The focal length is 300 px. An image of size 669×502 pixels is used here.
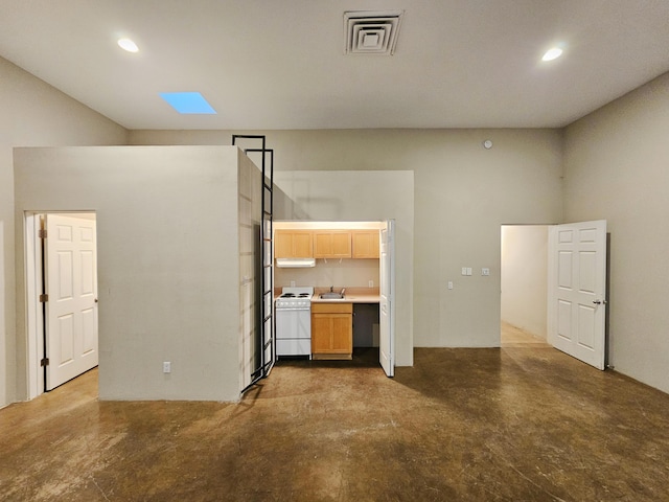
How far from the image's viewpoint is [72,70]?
3.43 m

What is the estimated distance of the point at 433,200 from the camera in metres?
5.12

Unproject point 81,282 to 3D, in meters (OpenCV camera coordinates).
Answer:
(-3.34, 0.42, 3.91)

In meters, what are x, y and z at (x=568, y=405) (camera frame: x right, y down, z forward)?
(2.56, 1.69, 3.25)

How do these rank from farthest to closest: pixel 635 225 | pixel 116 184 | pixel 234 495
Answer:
pixel 635 225, pixel 116 184, pixel 234 495

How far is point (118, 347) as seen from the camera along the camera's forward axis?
329cm

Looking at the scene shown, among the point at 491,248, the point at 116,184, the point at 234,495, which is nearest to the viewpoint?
the point at 234,495

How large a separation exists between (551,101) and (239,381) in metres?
5.51

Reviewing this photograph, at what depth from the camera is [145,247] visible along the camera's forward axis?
329cm

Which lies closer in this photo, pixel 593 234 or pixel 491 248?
pixel 593 234

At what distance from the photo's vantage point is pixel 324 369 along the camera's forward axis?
13.9 feet

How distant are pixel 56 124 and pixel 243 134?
2441mm

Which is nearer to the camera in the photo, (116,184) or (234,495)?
(234,495)

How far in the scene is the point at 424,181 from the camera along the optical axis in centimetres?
512

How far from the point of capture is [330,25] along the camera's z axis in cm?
275

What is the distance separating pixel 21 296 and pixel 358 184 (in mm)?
4199

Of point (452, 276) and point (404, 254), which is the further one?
point (452, 276)

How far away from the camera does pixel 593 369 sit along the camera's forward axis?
13.7 ft

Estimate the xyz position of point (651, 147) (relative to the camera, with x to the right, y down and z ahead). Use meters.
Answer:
(3.96, -1.28, 3.70)

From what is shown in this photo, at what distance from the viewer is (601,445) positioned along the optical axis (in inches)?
102

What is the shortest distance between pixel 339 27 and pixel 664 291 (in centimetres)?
476

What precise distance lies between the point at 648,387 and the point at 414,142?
4.56 m

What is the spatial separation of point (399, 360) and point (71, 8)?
17.1ft
